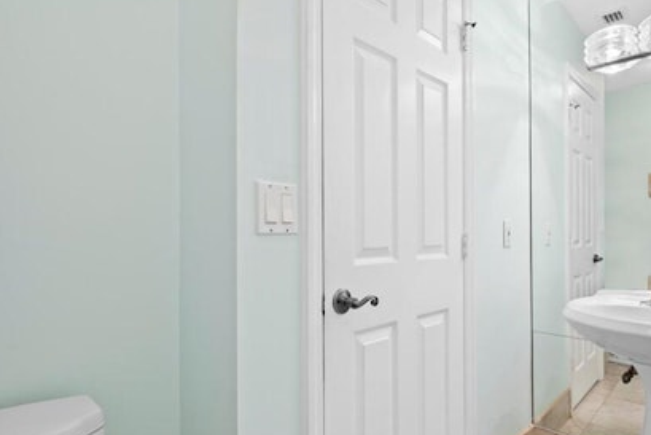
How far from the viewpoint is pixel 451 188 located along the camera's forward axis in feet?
4.85

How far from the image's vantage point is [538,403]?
197 centimetres

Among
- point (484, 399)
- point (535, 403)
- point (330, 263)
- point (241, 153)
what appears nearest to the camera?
point (241, 153)

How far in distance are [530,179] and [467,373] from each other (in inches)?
41.4

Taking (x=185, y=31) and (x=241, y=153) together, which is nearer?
(x=241, y=153)

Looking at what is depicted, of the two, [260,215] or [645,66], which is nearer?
[260,215]

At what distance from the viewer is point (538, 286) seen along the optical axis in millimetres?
2007

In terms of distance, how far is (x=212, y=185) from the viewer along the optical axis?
94 centimetres

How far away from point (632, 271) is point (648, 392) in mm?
538

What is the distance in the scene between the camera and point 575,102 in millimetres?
2052

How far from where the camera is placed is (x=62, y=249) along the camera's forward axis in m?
0.91

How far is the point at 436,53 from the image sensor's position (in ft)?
4.72

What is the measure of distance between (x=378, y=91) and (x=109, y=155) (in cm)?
75

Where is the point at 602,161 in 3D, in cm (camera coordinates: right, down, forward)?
(131, -26, 193)

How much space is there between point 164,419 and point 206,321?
12.9 inches

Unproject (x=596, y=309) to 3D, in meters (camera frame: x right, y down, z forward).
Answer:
(1.16, 0.40, 1.71)

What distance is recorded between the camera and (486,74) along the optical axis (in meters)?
1.74

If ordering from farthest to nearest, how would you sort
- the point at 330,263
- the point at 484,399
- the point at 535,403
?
the point at 535,403
the point at 484,399
the point at 330,263

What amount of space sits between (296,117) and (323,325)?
521 mm

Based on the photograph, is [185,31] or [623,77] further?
[623,77]

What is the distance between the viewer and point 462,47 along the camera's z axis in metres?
1.58

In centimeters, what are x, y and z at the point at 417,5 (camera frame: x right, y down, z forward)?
(30, -70, 136)

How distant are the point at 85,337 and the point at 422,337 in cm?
98
